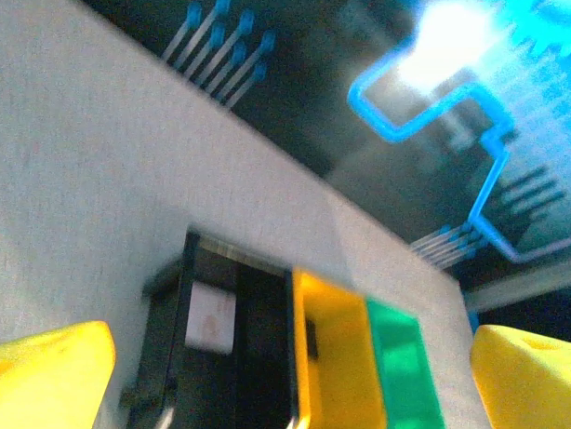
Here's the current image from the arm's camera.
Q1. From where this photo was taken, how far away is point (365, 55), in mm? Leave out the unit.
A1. 494

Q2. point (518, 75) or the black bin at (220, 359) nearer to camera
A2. black bin at (220, 359)

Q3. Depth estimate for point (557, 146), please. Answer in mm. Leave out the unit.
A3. 587

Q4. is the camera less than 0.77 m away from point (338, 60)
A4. Yes

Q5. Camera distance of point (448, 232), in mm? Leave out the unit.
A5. 760

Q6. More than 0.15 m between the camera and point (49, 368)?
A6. No

